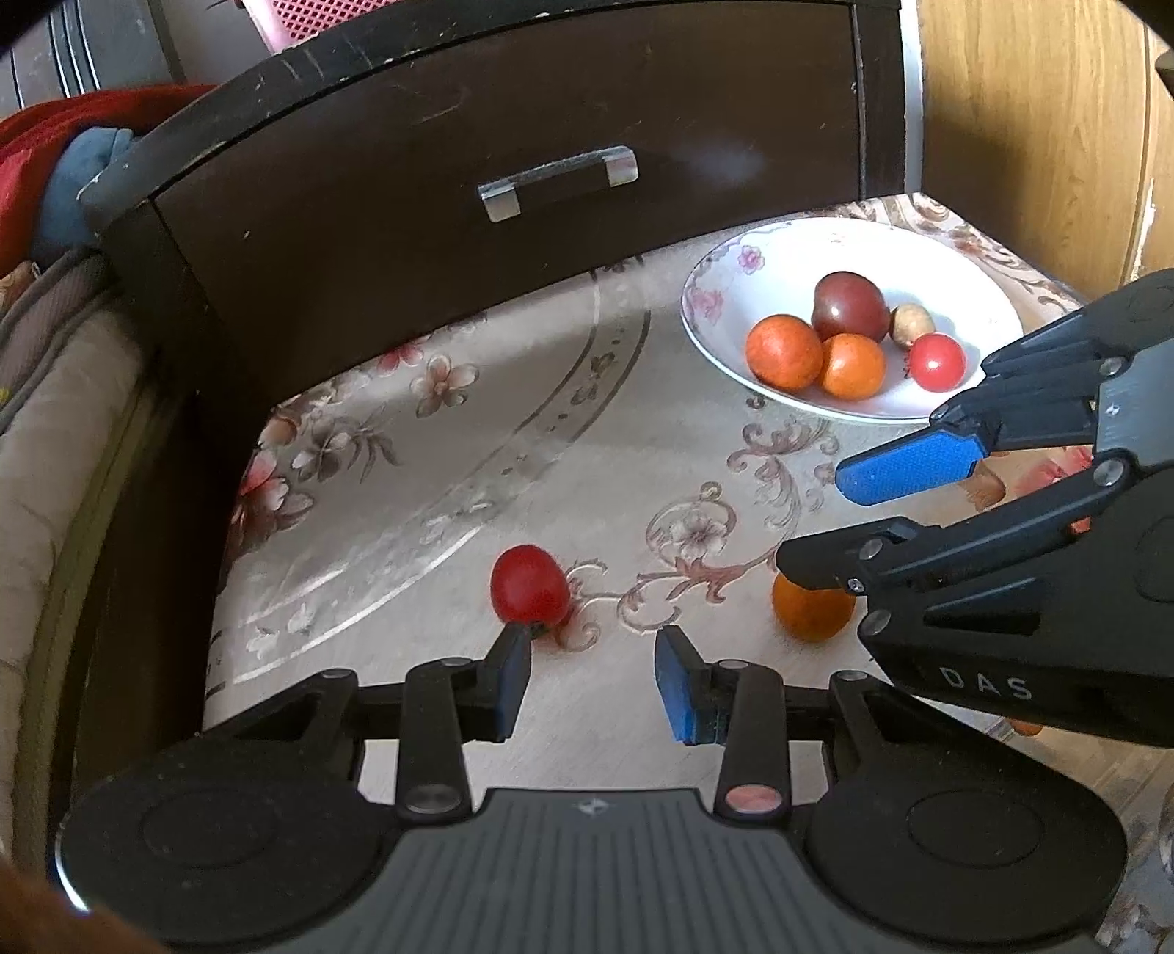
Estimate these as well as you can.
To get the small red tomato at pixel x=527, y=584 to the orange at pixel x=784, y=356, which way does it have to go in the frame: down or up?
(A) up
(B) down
(A)
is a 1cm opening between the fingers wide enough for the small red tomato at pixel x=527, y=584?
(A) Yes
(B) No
(B)
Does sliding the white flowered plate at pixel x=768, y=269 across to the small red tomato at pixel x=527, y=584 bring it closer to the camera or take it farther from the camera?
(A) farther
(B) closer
(B)
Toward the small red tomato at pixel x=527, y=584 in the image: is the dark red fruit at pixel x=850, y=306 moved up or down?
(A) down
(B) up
(A)
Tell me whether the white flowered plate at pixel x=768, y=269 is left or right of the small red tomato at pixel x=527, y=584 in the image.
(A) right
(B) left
(A)
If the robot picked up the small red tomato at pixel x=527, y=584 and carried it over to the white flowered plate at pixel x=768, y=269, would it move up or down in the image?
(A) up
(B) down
(A)
